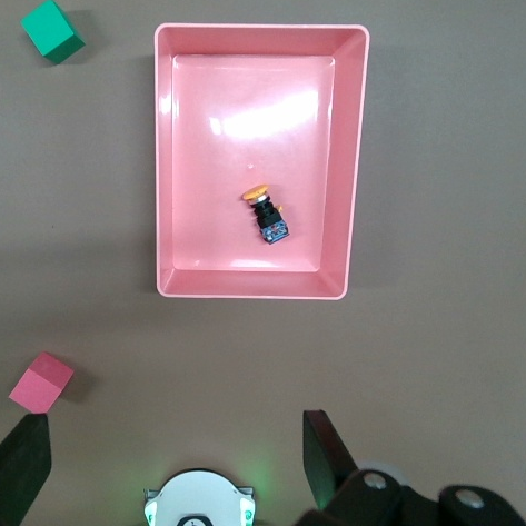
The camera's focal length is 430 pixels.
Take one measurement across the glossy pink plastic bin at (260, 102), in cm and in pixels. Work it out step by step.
Real size ≈ 32.0 cm
Opposite edges: (258, 298), (262, 26)
Size in pixels = √((262 - 258)² + (298 - 26)²) = 272 px
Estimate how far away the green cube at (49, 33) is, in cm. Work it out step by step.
Real size ≈ 5.1 cm
Opposite edges: (34, 45), (68, 21)
Size in pixels = √((68 - 34)² + (45 - 21)²) = 42 px
Distance = focal length · real size / size in pixels = 430 · 5.1 / 42 = 52.2 cm
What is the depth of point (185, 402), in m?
0.696
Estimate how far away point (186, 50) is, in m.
0.548
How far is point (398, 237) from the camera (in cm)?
62.3
